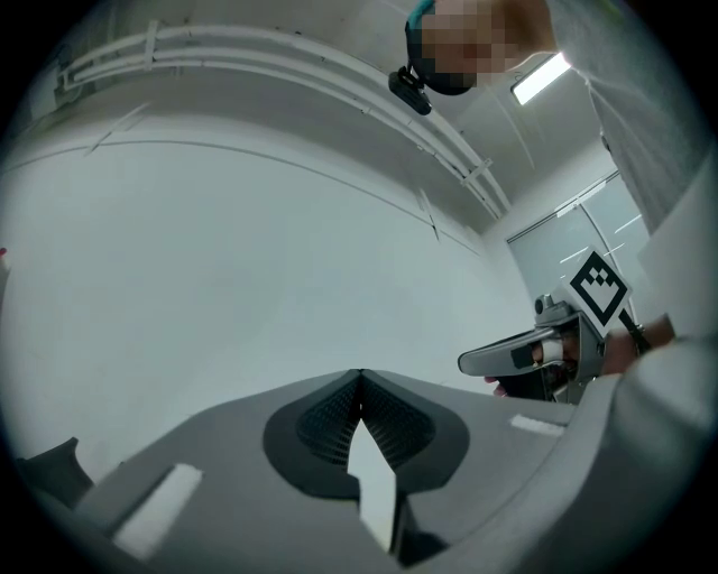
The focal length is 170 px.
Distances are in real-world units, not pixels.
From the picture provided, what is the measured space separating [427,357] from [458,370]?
0.26 meters

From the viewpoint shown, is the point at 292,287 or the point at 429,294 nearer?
the point at 292,287

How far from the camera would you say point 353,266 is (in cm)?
68.5

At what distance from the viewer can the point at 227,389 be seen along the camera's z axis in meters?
0.33

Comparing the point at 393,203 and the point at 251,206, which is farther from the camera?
the point at 393,203

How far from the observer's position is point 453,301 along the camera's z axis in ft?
3.21

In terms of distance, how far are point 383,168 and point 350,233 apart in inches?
41.44

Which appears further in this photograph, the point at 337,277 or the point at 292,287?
the point at 337,277

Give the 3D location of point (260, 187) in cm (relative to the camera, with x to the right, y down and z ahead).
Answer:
(-41.2, -42.1, 60.3)

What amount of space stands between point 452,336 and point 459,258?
2.483ft

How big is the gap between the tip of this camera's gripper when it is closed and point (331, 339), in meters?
0.44

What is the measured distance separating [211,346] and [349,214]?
0.77 metres

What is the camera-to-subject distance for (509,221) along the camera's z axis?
1685mm

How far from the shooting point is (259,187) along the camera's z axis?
23.67 inches

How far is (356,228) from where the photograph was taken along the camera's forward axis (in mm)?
783

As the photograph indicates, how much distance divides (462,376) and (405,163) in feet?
7.26

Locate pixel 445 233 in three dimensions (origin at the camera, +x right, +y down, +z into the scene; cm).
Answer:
(77.2, -46.1, 134.7)

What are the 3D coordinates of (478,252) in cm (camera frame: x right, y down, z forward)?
(137.4, -38.2, 166.8)

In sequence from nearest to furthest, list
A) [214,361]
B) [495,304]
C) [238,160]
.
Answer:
1. [214,361]
2. [238,160]
3. [495,304]

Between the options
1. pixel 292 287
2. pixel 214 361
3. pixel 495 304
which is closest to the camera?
pixel 214 361

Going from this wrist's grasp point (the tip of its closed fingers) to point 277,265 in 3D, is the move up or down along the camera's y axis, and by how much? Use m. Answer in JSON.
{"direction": "up", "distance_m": 0.123}

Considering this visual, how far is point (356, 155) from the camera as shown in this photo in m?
1.21

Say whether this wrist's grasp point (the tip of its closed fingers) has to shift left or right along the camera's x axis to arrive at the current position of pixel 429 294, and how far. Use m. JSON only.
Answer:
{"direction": "right", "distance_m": 0.375}

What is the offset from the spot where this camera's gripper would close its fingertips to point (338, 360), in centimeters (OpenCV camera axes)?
(-6.9, 18.1, 39.4)

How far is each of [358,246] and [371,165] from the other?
1.01m

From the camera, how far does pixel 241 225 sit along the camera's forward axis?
0.51 metres

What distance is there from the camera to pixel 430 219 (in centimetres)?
128.2
